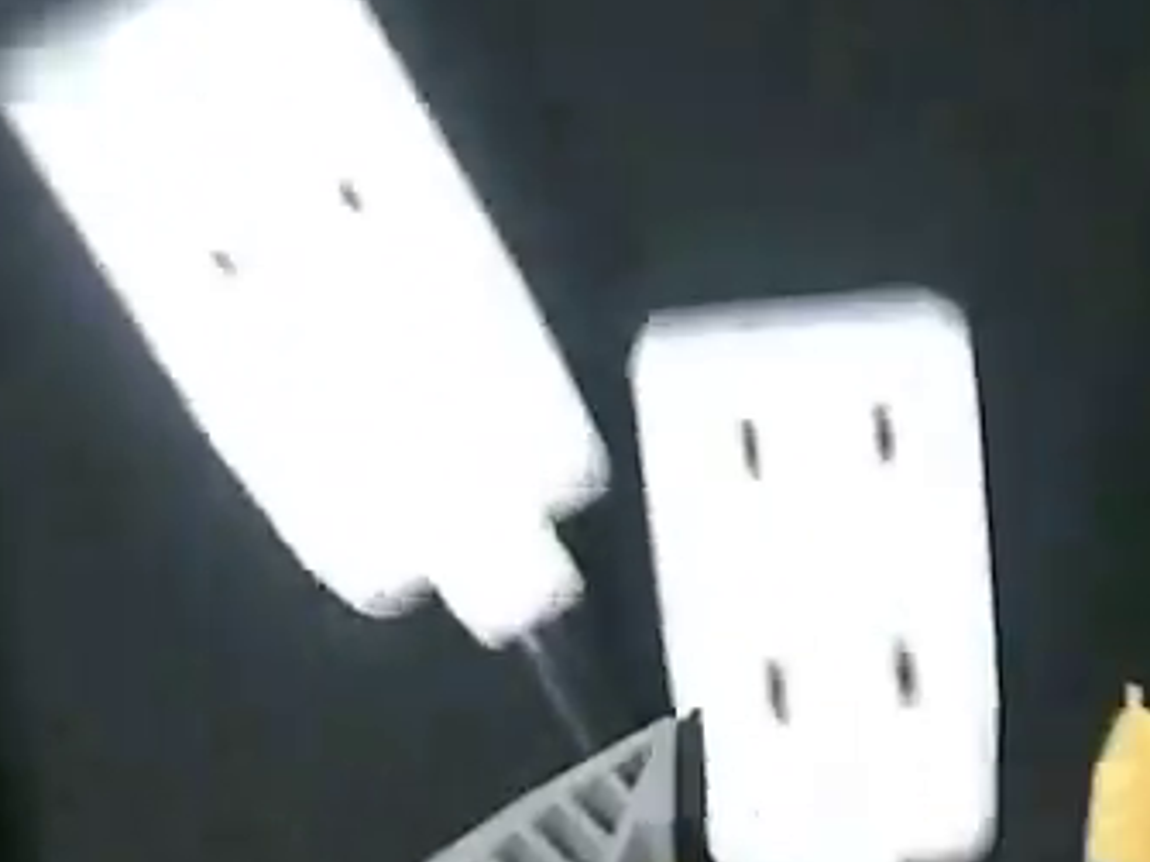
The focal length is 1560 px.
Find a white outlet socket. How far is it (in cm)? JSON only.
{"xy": [808, 431], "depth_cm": 15.1}
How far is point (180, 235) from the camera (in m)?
0.144
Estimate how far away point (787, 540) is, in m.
0.152
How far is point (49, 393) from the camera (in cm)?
14.3
